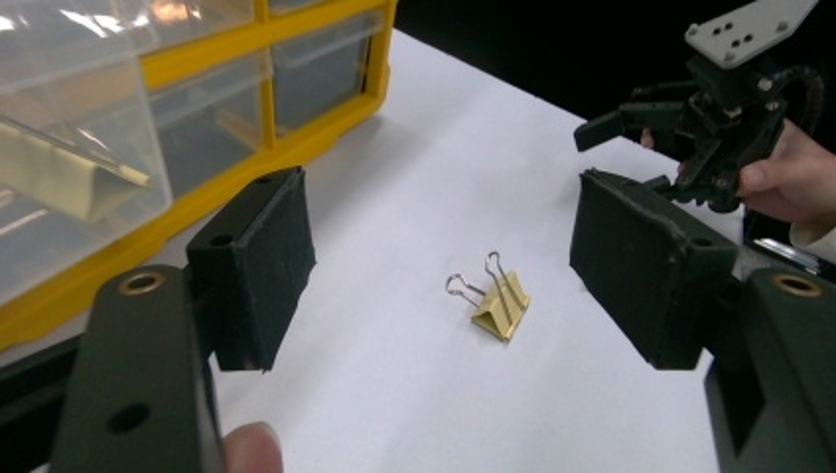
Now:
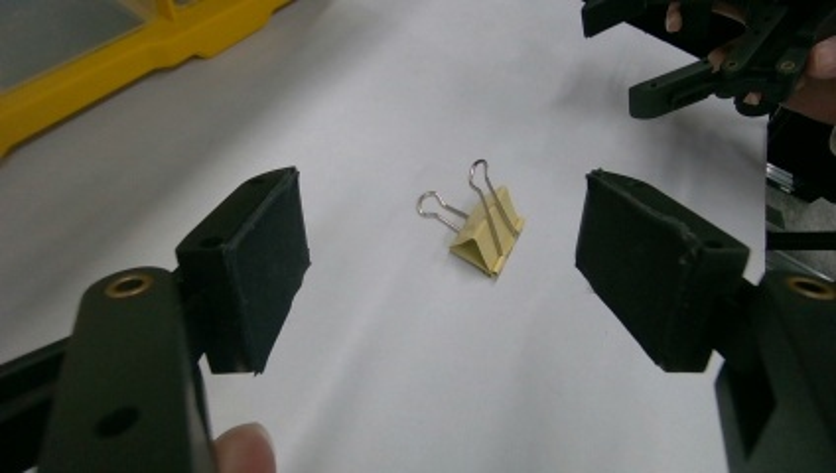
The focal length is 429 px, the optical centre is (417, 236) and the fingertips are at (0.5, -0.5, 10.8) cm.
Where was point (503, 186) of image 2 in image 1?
[512, 271]
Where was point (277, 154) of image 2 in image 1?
[339, 245]
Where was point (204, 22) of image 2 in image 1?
[293, 149]
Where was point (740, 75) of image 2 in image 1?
[691, 188]
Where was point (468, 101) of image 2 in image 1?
[485, 203]
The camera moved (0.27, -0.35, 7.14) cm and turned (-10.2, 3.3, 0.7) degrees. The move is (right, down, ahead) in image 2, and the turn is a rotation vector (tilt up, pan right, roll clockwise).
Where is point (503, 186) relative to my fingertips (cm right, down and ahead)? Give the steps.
In image 1: (512, 271)
Lens distortion: small
With the camera's turn undone = (512, 271) rotated by (10.2, -3.3, -0.7) degrees = (486, 193)
Shift in x = 486 - 503 = -17 px
Pixels from centre = 486 - 417 = 69 px
Depth = (focal length × move right - pixels from centre × move ahead) / shift = (429 × 0.27 - 69 × 7.14) / (-17) = (115.83 - 492.66) / (-17) = -376.83 / (-17) = 22.2 cm
Right of the camera = (x - centre x) × depth / focal length = (503 - 417) × 22.2 / 429 = 4.5 cm
Down from the camera = (y - centre y) × depth / focal length = (186 - 236) × 22.2 / 429 = -2.6 cm
From the fingertips = (right, down, depth) - fingertips = (4.5, -2.6, 22.2) - (0.5, -0.5, 10.8) = (4.0, -2.1, 11.4) cm
If I closed now, would that point be between the fingertips? no
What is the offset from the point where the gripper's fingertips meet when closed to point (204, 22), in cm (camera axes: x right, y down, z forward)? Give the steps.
In image 1: (293, 149)
Lens distortion: small
With the camera's turn undone = (293, 149) rotated by (10.2, -3.3, -0.7) degrees = (256, 65)
Shift in x = 256 - 204 = 52 px
Pixels from centre = 256 - 417 = -161 px
Depth = (focal length × move right - pixels from centre × move ahead) / shift = (429 × 0.27 - (-161) × 7.14) / 52 = (115.83 - (-1149.54)) / 52 = 1265.37 / 52 = 24.3 cm
Right of the camera ≈ -12.2 cm
Down from the camera ≈ -12.2 cm
From the fingertips = (right, down, depth) - fingertips = (-12.2, -12.2, 24.3) - (0.5, -0.5, 10.8) = (-12.7, -11.7, 13.5) cm
If I closed now, would that point be between the fingertips? no
